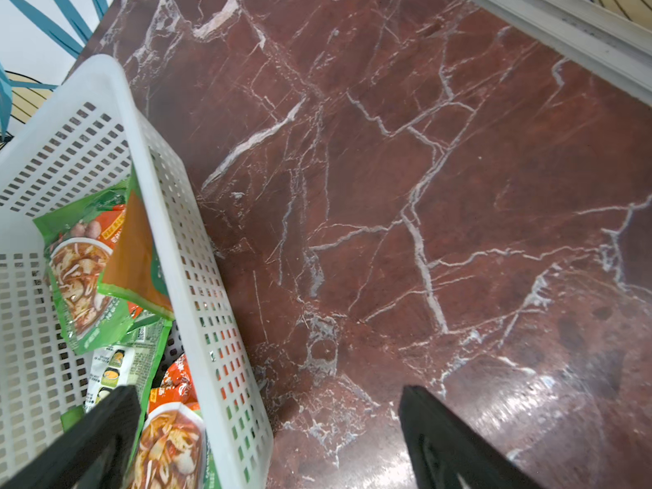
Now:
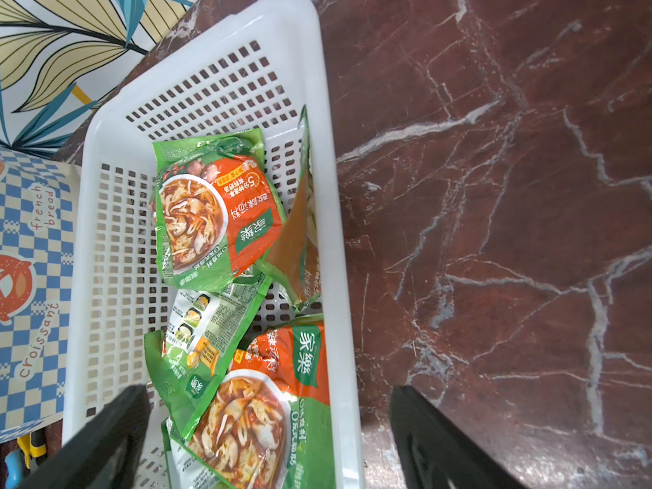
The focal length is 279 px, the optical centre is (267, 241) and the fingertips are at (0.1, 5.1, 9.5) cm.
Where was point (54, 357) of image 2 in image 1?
out of view
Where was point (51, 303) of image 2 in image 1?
out of view
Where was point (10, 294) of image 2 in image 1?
out of view
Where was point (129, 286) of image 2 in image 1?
[34, 370]
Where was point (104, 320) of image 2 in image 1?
[8, 416]
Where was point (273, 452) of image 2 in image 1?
[192, 474]
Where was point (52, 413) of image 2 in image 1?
out of view
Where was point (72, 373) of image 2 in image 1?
out of view
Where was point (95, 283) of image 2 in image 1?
out of view
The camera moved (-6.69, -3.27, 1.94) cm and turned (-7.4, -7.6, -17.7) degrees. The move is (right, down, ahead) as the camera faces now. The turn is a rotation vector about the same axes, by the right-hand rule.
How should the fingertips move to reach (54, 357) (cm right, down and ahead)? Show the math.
Same point in image 1: out of view, so can't triangulate
Depth ≈ 25.7 cm
Right of the camera ≈ -19.6 cm
Down from the camera ≈ 10.0 cm
From the fingertips = (right, down, depth) − fingertips = (-19.6, 10.0, 25.7) − (0.1, 5.1, 9.5) = (-19.7, 4.9, 16.2) cm
Is that point where the fingertips would close? no
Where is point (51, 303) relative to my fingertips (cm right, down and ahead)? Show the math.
Same point in image 1: out of view, so can't triangulate
Depth ≈ 26.4 cm
Right of the camera ≈ -20.5 cm
Down from the camera ≈ 5.5 cm
From the fingertips = (right, down, depth) − fingertips = (-20.5, 5.5, 26.4) − (0.1, 5.1, 9.5) = (-20.6, 0.4, 16.9) cm
Is that point where the fingertips would close? no
